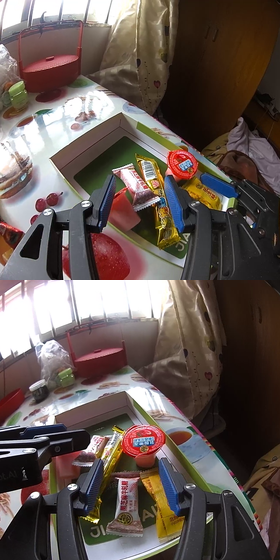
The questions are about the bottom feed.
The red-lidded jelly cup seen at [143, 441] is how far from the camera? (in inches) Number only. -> 5.4
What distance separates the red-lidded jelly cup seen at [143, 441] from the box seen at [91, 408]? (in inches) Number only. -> 5.8
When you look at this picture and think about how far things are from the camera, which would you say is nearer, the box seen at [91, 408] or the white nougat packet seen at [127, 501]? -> white nougat packet
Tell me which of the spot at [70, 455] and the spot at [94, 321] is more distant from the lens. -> spot at [94, 321]
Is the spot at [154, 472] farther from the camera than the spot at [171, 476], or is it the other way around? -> spot at [154, 472]
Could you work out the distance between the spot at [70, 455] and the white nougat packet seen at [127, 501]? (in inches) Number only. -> 3.5
